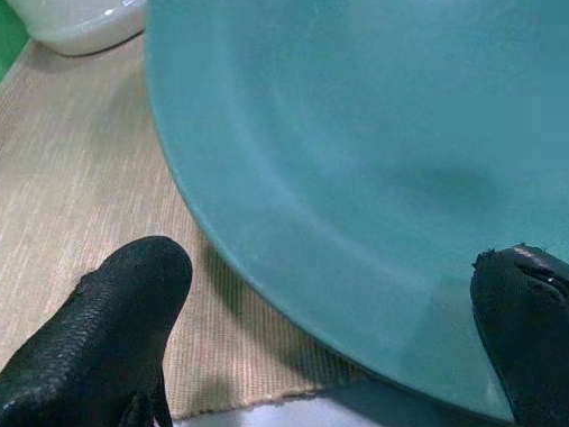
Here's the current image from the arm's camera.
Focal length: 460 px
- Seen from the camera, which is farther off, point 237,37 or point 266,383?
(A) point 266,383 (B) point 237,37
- B
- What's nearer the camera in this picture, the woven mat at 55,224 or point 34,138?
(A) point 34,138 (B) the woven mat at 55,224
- B
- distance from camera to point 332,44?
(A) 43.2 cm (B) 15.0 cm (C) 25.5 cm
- B
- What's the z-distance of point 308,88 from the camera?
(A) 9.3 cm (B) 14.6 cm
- B
